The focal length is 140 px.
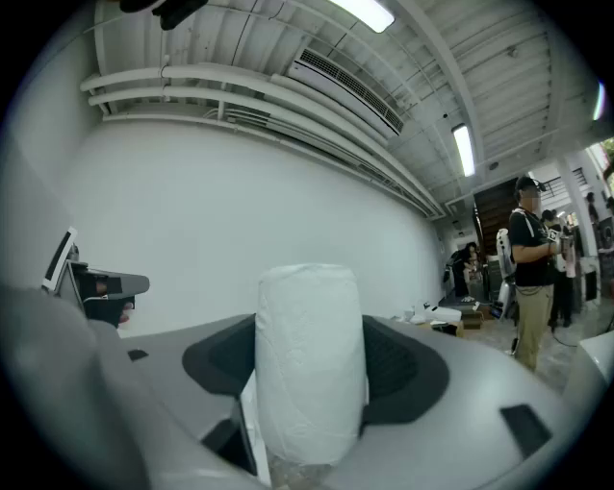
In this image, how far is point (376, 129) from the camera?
120.8 centimetres

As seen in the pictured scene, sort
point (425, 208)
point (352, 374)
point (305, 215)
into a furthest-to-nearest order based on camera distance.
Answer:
point (425, 208) → point (305, 215) → point (352, 374)

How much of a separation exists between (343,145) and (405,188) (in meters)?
1.454

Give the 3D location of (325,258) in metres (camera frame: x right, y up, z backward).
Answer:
(0.164, -0.122, -1.253)

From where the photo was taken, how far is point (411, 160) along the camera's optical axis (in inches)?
71.60

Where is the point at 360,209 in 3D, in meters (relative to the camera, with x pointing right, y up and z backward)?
(0.656, 0.432, -1.692)

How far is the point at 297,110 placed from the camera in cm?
98.7

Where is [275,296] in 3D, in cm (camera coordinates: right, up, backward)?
(-1.8, -2.9, -7.8)

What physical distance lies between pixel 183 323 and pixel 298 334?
3.317 feet

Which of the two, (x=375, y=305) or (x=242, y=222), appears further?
(x=375, y=305)

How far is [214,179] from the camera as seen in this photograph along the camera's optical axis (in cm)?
91.9

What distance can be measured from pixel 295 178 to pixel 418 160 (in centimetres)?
208.0

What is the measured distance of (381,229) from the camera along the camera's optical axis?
184.6 centimetres

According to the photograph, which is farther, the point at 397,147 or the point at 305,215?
the point at 397,147

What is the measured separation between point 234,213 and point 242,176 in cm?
33.8

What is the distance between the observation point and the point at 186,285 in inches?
27.76

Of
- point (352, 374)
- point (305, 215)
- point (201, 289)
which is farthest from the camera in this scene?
point (305, 215)

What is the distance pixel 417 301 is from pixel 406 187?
1922mm

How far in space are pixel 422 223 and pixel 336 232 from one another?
297.8 centimetres

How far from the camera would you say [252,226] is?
99.8 cm

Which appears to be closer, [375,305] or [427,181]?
[375,305]

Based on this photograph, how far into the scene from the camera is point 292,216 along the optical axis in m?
1.183

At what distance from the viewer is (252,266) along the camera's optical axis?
3.072 feet
